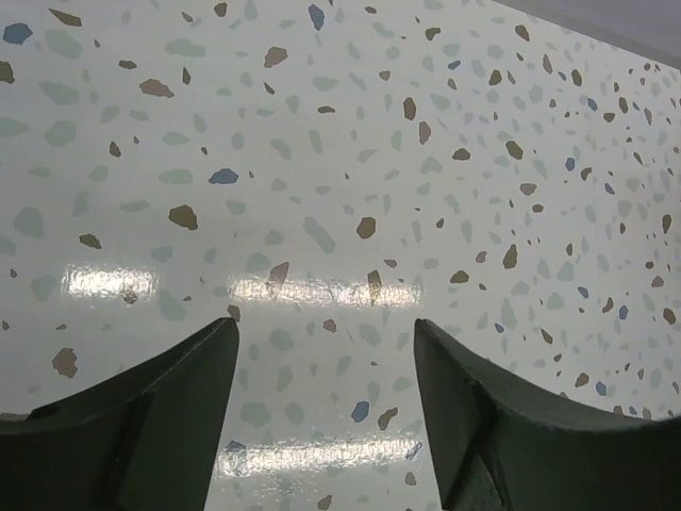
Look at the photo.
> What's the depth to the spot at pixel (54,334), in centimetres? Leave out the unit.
23.7
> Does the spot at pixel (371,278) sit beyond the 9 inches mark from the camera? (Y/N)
Y
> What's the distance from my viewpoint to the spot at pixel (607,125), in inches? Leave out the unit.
17.3
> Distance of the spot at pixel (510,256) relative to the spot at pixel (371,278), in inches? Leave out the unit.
5.4
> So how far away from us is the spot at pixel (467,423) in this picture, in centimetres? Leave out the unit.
8.7
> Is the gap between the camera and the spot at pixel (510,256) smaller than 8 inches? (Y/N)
N
